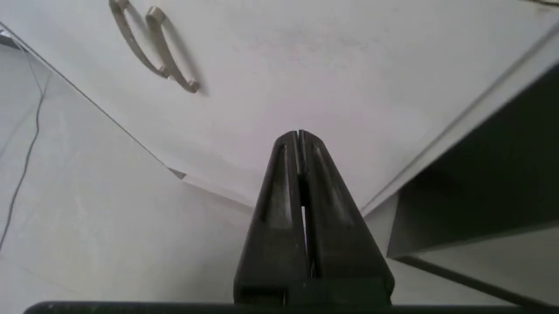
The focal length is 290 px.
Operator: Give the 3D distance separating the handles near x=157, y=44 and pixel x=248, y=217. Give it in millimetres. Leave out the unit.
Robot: 785
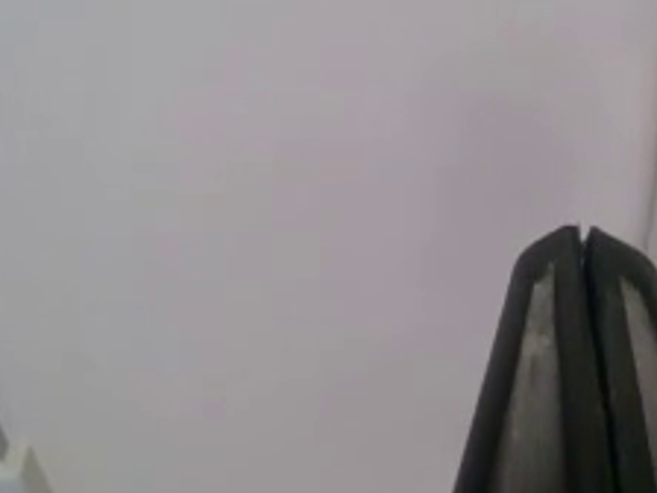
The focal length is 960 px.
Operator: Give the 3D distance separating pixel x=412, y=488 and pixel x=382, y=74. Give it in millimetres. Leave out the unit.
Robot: 504
